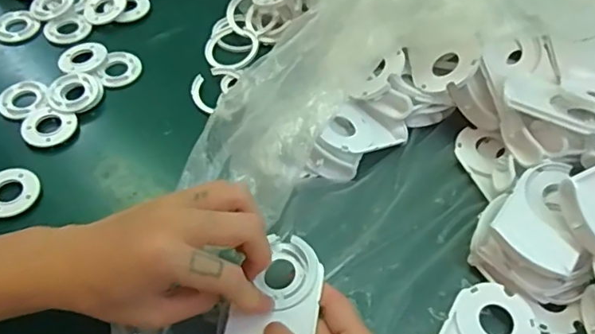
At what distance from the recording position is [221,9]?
557 mm

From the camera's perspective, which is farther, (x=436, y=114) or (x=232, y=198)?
(x=436, y=114)

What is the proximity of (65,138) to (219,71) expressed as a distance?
0.14m

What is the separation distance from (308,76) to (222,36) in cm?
14.9

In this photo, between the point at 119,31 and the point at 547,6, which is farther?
the point at 119,31

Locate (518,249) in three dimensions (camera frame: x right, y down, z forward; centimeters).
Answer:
(14.5, 5.5, 36.8)

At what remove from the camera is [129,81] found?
1.676ft

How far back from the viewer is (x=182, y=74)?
1.676ft

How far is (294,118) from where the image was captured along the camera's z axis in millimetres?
418

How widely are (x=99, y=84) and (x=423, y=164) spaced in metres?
0.29

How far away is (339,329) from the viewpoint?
1.054 ft

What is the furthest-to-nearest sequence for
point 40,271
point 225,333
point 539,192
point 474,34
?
point 474,34 → point 539,192 → point 225,333 → point 40,271

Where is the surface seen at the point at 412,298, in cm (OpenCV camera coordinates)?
(8.1, 9.2, 38.6)

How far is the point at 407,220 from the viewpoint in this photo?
0.42 m

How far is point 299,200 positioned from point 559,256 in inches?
7.09

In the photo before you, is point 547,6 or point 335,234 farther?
point 547,6

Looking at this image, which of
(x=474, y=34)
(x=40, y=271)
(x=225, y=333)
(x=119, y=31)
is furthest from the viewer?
(x=119, y=31)

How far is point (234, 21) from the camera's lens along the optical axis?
55.7 cm

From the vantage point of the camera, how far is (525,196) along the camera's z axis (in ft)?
1.28

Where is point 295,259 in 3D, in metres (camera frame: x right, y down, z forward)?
(-0.002, 0.061, 0.361)

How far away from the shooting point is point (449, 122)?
1.582 ft

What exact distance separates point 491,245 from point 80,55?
39.5 cm

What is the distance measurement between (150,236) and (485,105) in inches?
11.65
